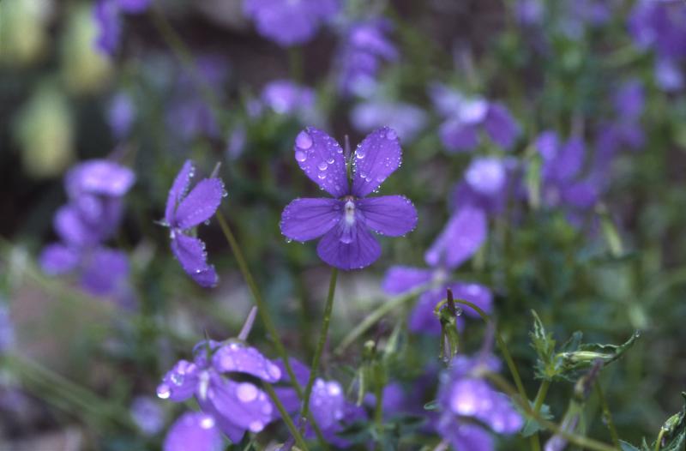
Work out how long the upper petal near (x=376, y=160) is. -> approx. 1.5 cm
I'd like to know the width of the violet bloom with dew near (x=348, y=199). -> approx. 2.7 cm
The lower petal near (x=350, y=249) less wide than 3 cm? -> yep
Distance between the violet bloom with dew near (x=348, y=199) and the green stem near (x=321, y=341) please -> approx. 3.0 cm
